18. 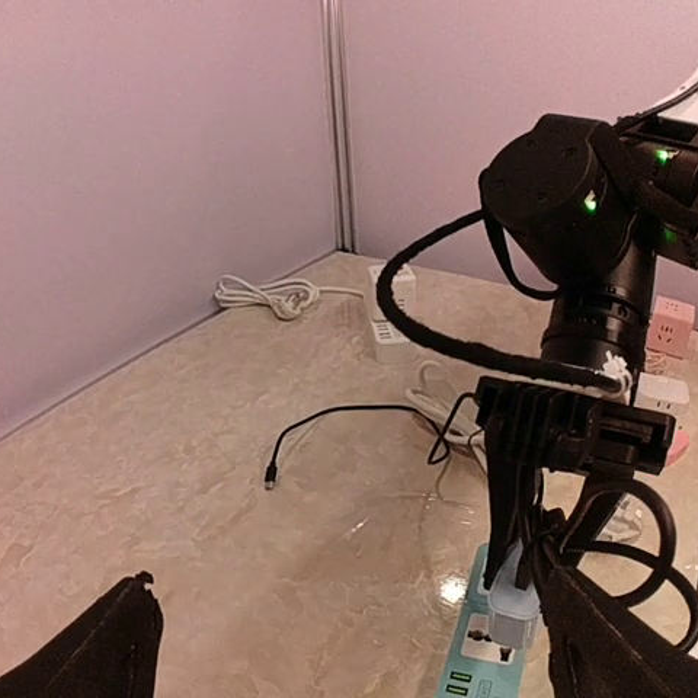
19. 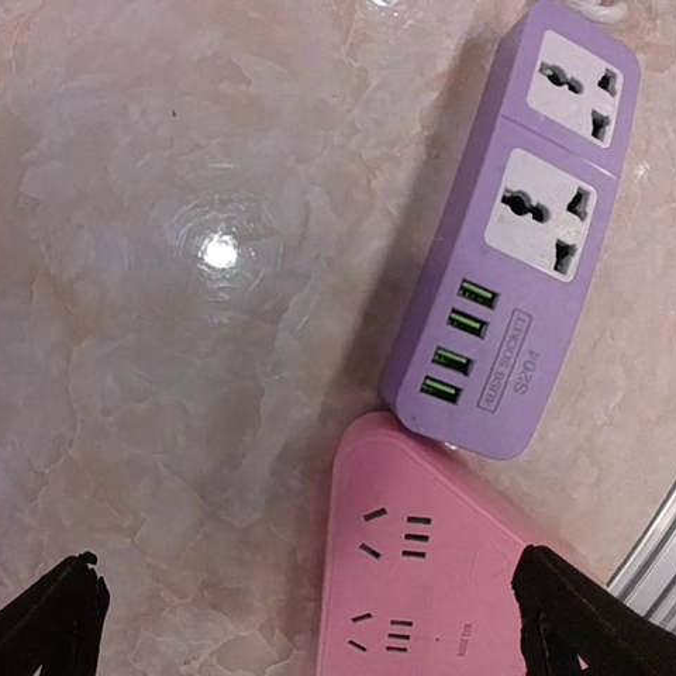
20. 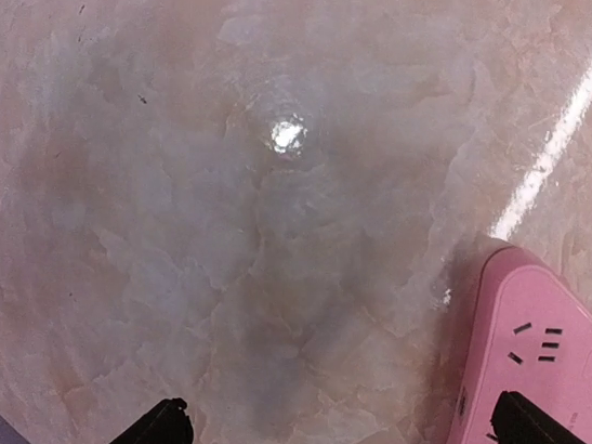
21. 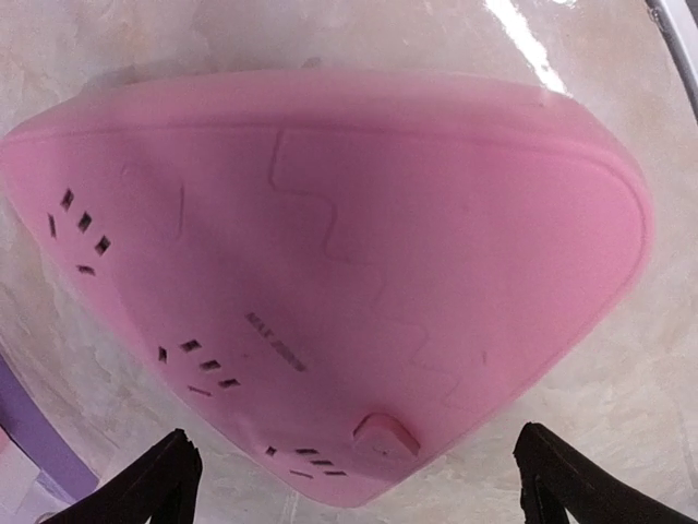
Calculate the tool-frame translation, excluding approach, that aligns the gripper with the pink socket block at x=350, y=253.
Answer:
left 0.1 cm, up 6.5 cm
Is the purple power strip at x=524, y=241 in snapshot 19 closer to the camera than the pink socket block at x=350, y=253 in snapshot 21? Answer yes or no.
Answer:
no
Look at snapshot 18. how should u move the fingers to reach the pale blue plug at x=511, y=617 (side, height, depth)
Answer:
right 7.7 cm, down 11.5 cm, forward 6.9 cm
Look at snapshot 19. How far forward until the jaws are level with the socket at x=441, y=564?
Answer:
3.8 cm
